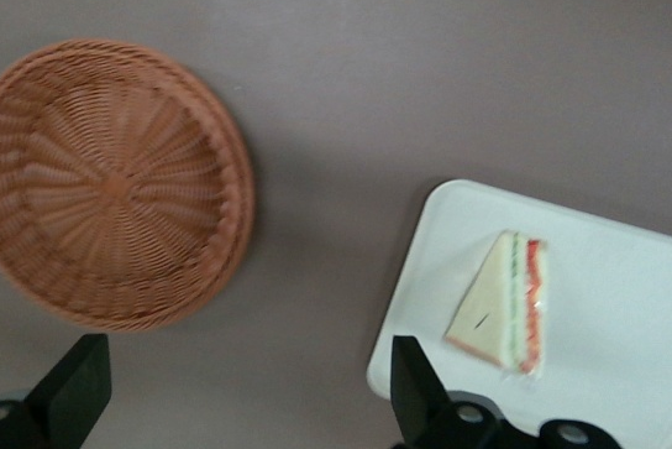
Question: I need to center on the round reddish-brown basket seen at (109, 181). Shift left or right?
Answer: Left.

Question: What's the along-axis gap between the gripper tips and the round reddish-brown basket (mm)?
Answer: Approx. 352 mm.

